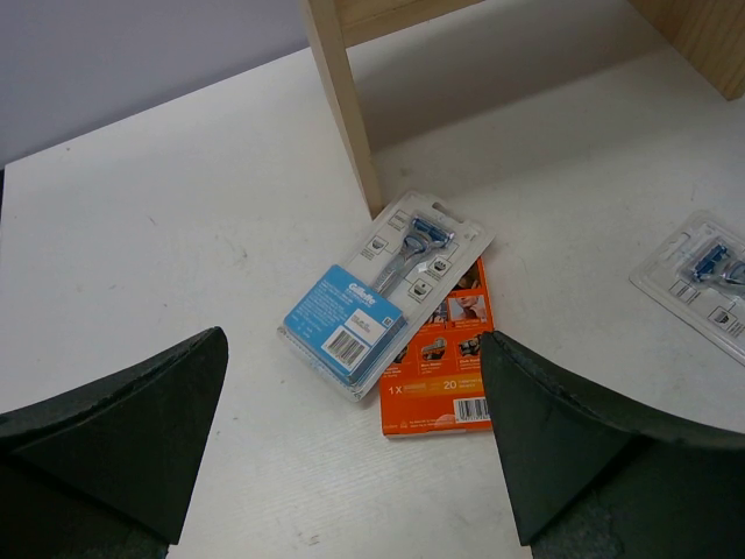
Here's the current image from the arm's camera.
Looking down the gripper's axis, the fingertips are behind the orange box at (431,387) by 9 centimeters.
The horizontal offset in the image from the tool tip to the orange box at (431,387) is 5 centimeters right.
